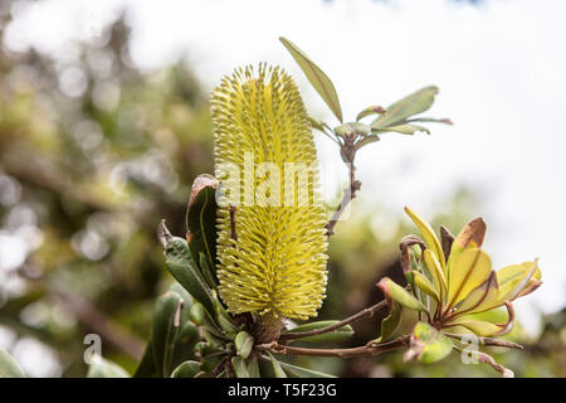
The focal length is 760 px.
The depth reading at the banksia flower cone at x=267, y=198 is 39.8 cm.
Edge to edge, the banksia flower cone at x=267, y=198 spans 5.2 cm.
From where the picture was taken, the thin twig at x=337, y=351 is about 39.8 cm away.
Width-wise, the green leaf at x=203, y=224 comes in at 1.6 cm.
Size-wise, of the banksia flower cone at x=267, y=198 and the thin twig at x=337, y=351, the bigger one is the banksia flower cone.
